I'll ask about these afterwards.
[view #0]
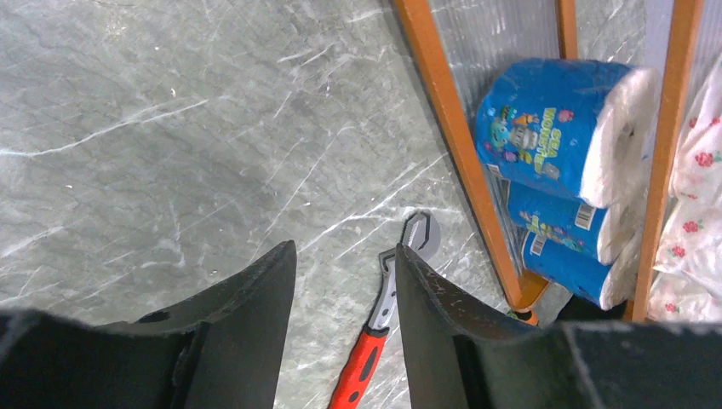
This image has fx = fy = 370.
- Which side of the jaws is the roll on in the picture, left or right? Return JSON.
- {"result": "right"}
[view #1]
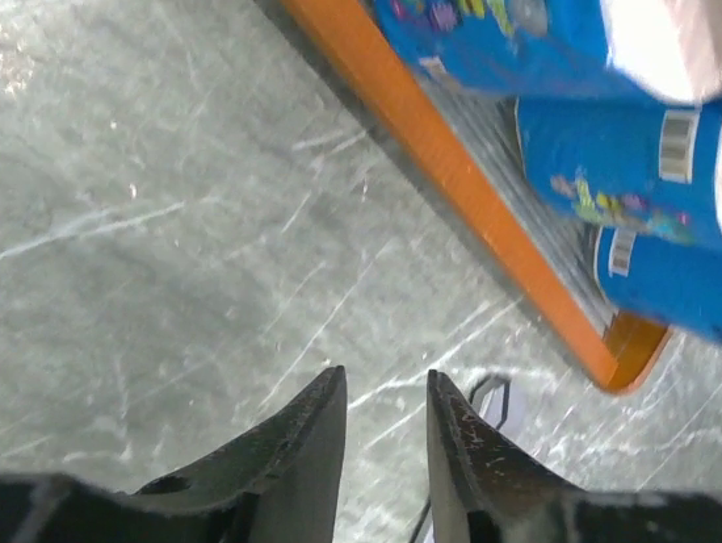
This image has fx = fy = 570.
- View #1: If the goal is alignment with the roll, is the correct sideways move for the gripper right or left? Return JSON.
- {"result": "right"}
